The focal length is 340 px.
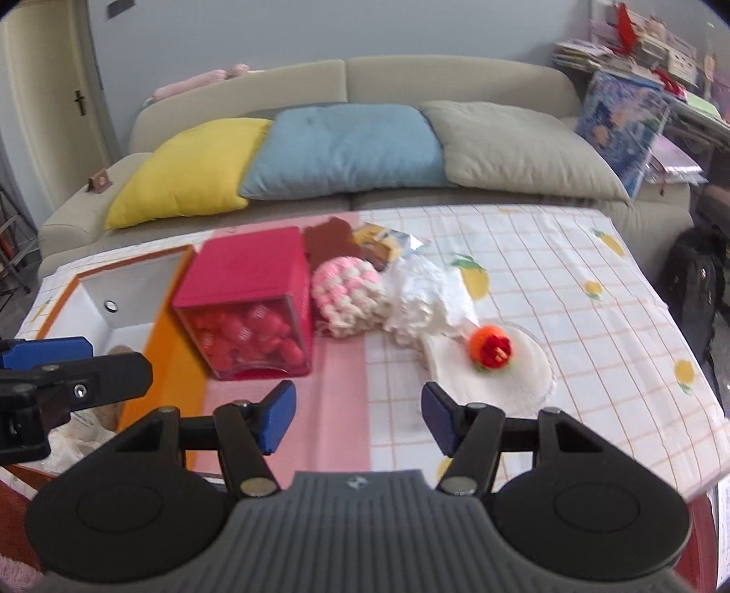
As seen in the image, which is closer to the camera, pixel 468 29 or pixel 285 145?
pixel 285 145

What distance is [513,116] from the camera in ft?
2.317

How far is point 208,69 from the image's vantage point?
1.134m

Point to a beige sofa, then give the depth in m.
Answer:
(456, 78), 1.045 m

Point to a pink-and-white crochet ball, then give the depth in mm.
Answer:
(351, 292), 384 mm

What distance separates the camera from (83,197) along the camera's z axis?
819 mm

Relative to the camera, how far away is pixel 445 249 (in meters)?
0.512

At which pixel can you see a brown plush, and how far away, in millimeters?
[331, 244], 460 millimeters

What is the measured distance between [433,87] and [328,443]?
49.19 inches

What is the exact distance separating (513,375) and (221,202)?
60.9 centimetres

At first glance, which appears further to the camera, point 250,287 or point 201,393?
point 201,393

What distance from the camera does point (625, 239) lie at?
26.04 inches

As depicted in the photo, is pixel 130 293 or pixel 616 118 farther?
pixel 616 118

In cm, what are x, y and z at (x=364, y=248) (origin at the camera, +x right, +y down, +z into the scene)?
(0.8, -8.5, 48.1)

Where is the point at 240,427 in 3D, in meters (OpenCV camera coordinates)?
(-0.031, 0.031, 0.083)

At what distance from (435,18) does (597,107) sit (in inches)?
31.20

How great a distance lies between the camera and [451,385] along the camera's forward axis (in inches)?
12.29

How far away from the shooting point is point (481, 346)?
32.1 cm

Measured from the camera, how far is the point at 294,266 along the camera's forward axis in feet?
1.052
